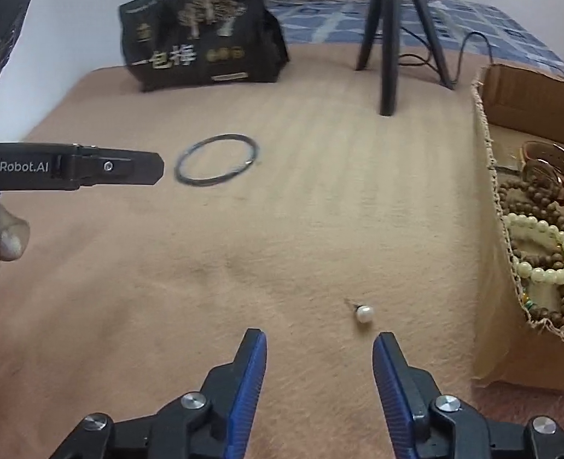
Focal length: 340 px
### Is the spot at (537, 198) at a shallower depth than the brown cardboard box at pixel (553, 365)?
no

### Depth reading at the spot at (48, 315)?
around 0.188 meters

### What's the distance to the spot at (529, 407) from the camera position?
around 0.106 meters

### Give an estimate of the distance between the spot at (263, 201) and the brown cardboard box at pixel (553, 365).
around 0.193 meters

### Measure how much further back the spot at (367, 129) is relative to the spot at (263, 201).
around 0.050 meters

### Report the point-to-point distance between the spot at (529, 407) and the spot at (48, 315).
around 0.289 meters

